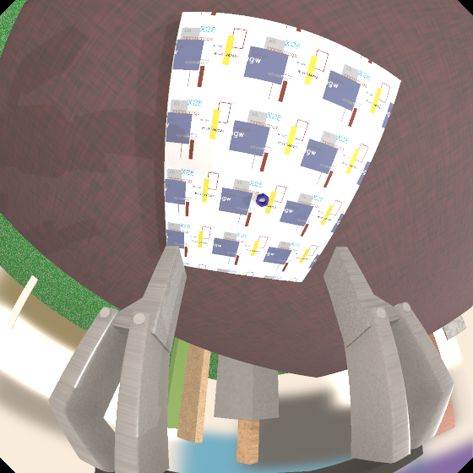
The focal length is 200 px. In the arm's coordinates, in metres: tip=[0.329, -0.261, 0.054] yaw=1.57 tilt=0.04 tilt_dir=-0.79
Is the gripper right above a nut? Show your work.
Nut: pixel (262, 203)
Going straight down, the gripper lands at: (254, 187)
Gap right in the picture ≈ 0.007 m
Gap up in the picture ≈ -0.014 m
Picture right, in the arm's axes = (cos(yaw), sin(yaw)) = (cos(1.57), sin(1.57)) = (0.001, 1.000)
Picture up, in the arm's axes = (-sin(yaw), cos(yaw)) = (-1.000, 0.001)
Move = gap right × picture right + gap up × picture up = 0.007 × (0.001, 1.000) + (-0.014) × (-1.000, 0.001) = (0.014, 0.007) m
Target = tip + move = (0.329, -0.261) + (0.014, 0.007) = (0.343, -0.254) m
Length of the move = √(0.014² + 0.007²) = 0.016 m
Lined up (within 0.02 m)? 0.016 < 0.02, so yes
